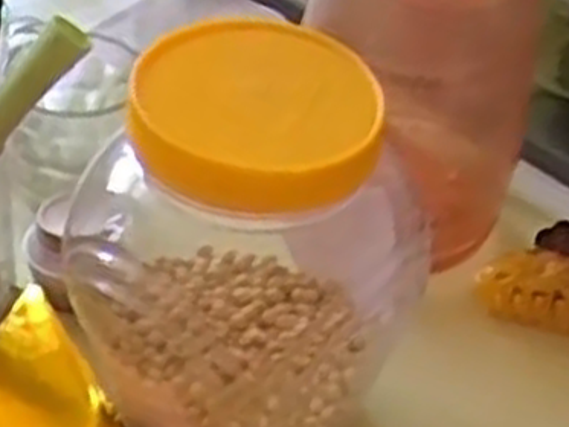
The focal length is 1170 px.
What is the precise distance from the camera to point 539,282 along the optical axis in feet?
2.00

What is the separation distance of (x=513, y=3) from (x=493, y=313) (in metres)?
0.16

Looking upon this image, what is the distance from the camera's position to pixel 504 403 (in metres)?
0.57

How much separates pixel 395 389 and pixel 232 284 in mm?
94

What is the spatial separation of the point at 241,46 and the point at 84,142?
0.17 m

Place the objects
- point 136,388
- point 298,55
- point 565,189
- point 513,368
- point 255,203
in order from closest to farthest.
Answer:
point 255,203, point 298,55, point 136,388, point 513,368, point 565,189

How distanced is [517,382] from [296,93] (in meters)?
0.22

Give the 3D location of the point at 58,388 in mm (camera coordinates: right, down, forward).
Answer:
(-118, 91, 605)

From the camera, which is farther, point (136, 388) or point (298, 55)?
point (136, 388)

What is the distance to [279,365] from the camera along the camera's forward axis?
52.2 centimetres

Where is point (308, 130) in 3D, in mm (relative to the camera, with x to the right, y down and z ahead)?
(9, -30, 436)

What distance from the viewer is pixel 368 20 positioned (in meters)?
0.58

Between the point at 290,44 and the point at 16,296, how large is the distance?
21.7 cm

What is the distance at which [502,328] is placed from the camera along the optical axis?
61.4 centimetres

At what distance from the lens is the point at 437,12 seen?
55.5cm

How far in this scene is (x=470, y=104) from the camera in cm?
64.0

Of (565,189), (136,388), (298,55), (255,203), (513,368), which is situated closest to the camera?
(255,203)

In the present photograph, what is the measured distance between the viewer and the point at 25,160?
60.5cm

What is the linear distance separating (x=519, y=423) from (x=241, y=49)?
0.24 meters

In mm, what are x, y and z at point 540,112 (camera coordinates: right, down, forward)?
(169, -66, 781)

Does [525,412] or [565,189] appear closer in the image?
[525,412]

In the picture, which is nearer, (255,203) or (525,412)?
(255,203)

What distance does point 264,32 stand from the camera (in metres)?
0.47
